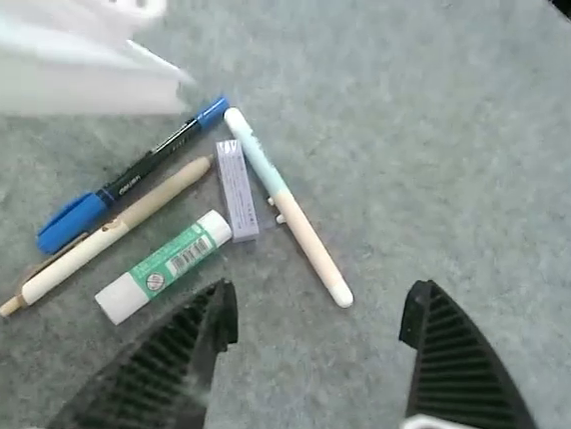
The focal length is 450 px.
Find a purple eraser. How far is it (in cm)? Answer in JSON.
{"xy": [238, 191], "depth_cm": 27.1}
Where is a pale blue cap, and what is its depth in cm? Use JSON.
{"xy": [258, 155], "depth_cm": 28.0}
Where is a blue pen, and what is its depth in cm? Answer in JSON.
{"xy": [122, 191], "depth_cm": 26.4}
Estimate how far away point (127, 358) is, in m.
0.10
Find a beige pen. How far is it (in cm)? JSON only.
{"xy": [75, 259], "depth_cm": 24.6}
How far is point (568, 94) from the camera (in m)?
0.36
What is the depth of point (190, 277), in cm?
26.4
